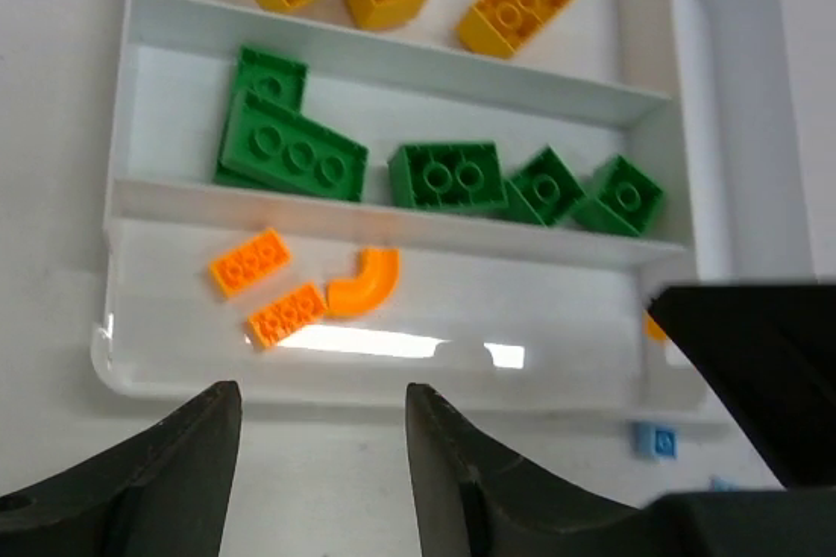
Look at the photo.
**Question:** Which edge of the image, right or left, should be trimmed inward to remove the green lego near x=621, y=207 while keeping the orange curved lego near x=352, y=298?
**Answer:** Right

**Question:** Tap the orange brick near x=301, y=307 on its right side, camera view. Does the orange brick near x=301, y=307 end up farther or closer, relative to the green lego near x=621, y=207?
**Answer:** Farther

